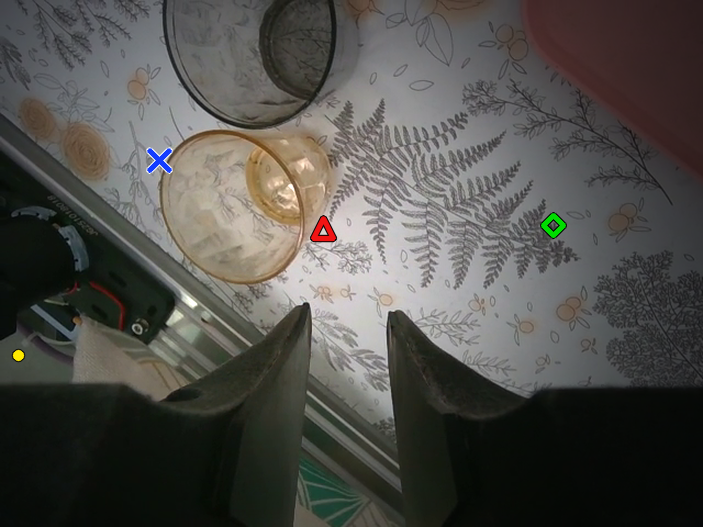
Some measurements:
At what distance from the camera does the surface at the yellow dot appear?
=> The distance between the lens and the surface at the yellow dot is 383 mm.
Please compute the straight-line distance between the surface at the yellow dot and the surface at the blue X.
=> The Euclidean distance from the surface at the yellow dot to the surface at the blue X measures 247 mm.
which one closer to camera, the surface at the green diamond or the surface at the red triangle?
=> In this photo, of the surface at the green diamond and the surface at the red triangle, the one closer to the camera is the surface at the green diamond.
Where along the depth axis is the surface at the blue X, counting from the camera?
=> The surface at the blue X lies at roughly 288 mm from the camera.
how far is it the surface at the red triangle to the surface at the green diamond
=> The actual distance between the surface at the red triangle and the surface at the green diamond is close to 135 mm.
